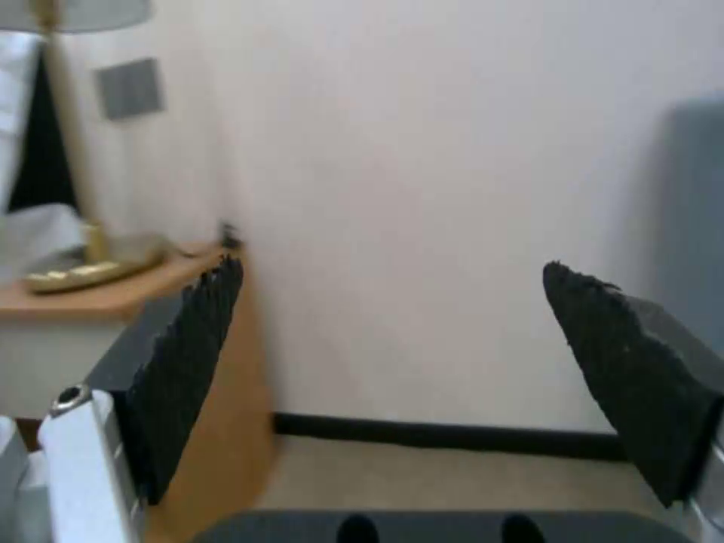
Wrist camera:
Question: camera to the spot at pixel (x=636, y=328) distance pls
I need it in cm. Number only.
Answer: 8.4

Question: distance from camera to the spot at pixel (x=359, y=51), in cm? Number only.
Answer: 75.2

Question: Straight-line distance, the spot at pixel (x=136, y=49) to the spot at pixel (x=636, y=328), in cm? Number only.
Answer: 107.2

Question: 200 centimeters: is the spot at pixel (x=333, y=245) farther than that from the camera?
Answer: No.

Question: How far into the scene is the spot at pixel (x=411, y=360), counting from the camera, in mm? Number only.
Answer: 865

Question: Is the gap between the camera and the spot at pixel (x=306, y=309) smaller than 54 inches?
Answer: Yes.

